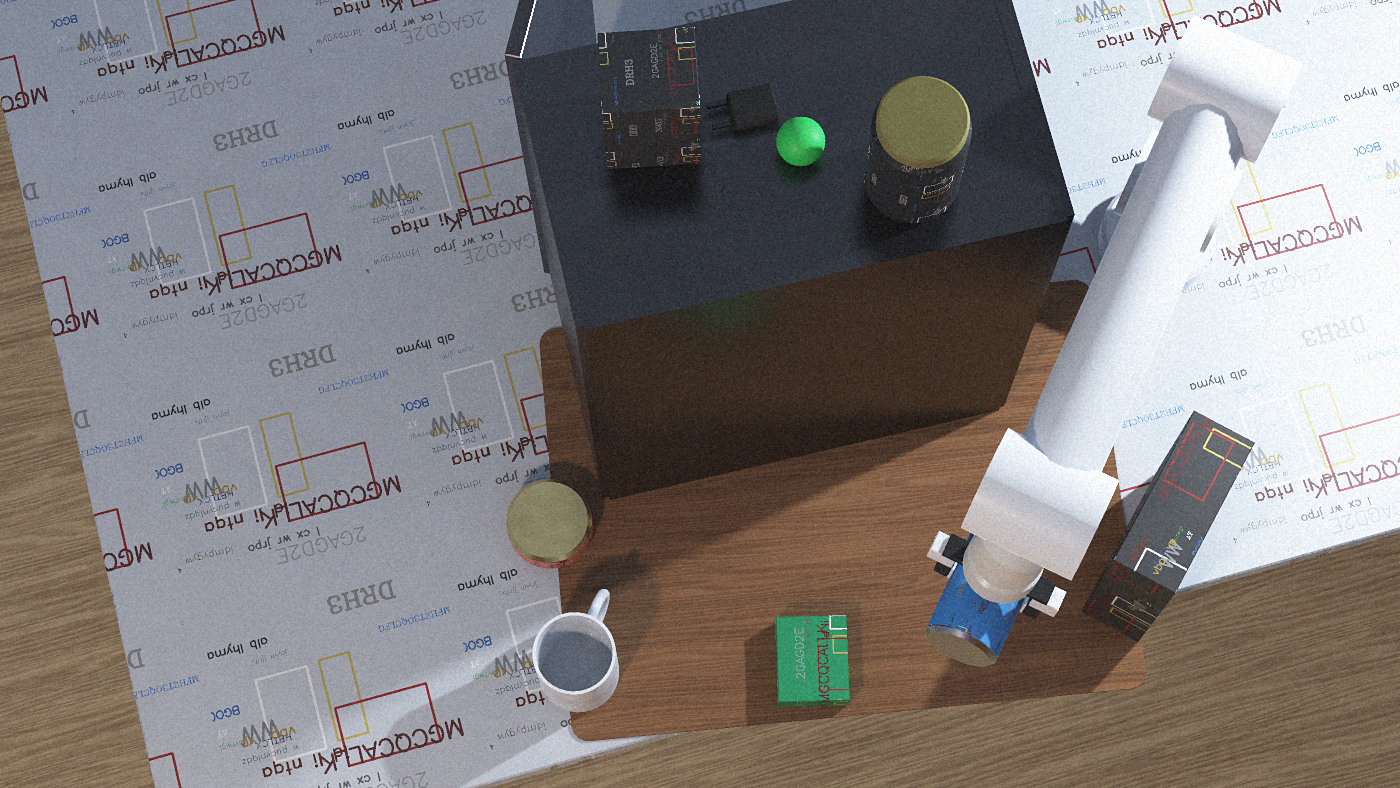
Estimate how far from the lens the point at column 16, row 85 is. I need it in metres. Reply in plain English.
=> The camera sees the point at column 16, row 85 at a depth of 2.87 m.
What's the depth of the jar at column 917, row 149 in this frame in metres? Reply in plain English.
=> The z-distance from the camera to the jar at column 917, row 149 is 2.10 m.
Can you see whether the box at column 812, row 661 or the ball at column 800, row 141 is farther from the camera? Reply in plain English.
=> Between the box at column 812, row 661 and the ball at column 800, row 141, the greater distance from the camera belongs to the box.
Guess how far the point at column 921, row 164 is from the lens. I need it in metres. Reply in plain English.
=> The distance from the camera to the point at column 921, row 164 is 2.10 m.
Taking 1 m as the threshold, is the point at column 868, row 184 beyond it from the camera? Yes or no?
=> Yes.
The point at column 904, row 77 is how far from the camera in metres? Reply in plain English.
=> In camera coordinates, the point at column 904, row 77 has a depth of 2.26 m.
